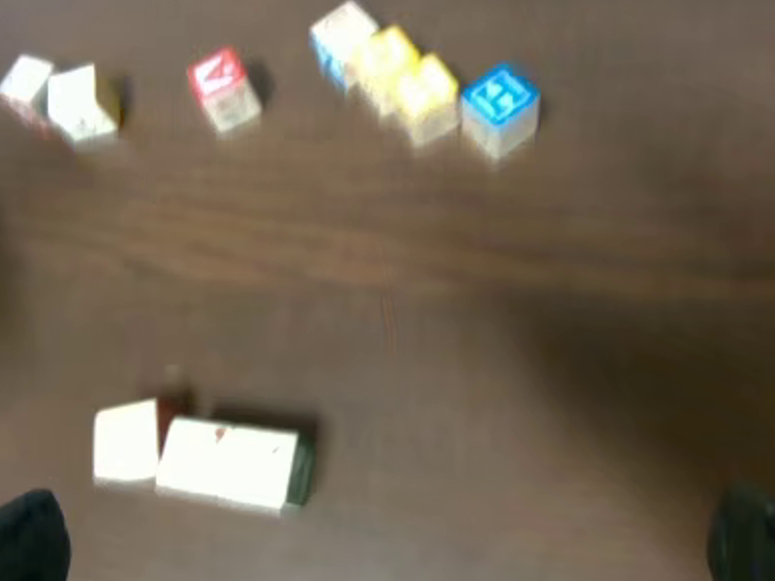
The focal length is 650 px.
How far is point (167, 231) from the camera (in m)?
0.38
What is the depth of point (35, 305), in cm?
37.2
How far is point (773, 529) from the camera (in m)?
0.08
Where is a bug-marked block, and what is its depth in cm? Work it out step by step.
Location: (503, 99)
Endpoints: (471, 140), (529, 82)
Size in pixels = sqrt((529 - 471)^2 + (140 - 82)^2) = 82 px
True size ≈ 4.1 cm
Depth = focal length * true size / size in pixels = 650 * 4.1 / 82 = 32.5 cm
